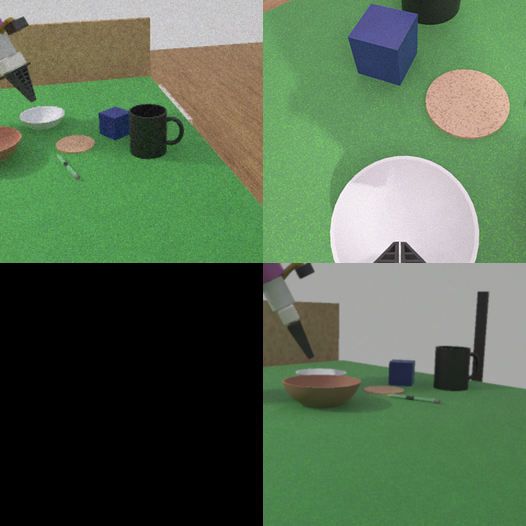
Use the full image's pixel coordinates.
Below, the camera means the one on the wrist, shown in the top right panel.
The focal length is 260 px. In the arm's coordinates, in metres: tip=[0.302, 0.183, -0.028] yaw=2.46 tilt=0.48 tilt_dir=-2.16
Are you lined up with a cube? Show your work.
Cube: pixel (384, 43)
Going straight down, the gripper lands at: (403, 256)
Gap right in the image ≈ -0.015 m
Gap up in the image ≈ 0.189 m
Image right, in the arm's axes = (cos(yaw), sin(yaw)) = (cos(2.46), sin(2.46)) = (-0.777, 0.630)
Image up, in the arm's axes = (-sin(yaw), cos(yaw)) = (-0.630, -0.777)
Move = gap right * image right + gap up * image up = -0.015 * (-0.777, 0.630) + 0.189 * (-0.630, -0.777) = (-0.107, -0.156) m
Target = tip + move = (0.302, 0.183) + (-0.107, -0.156) = (0.195, 0.027) m
Distance to move = sqrt((-0.107)^2 + (-0.156)^2) = 0.189 m
Lined up (within 0.02 m)? 0.189 >= 0.02, so no
